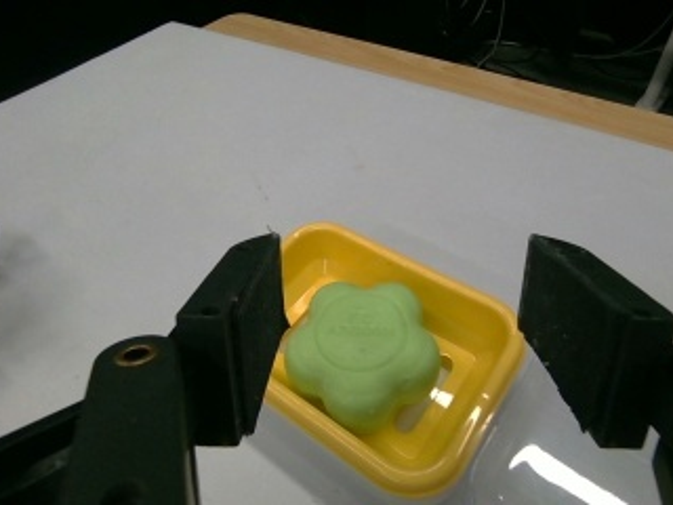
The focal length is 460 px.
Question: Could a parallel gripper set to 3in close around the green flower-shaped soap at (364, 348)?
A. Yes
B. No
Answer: A

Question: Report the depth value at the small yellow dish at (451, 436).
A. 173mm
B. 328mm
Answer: A

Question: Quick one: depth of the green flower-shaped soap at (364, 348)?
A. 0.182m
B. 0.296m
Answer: A

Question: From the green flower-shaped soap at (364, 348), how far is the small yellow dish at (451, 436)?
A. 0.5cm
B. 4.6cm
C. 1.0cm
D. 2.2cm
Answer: B

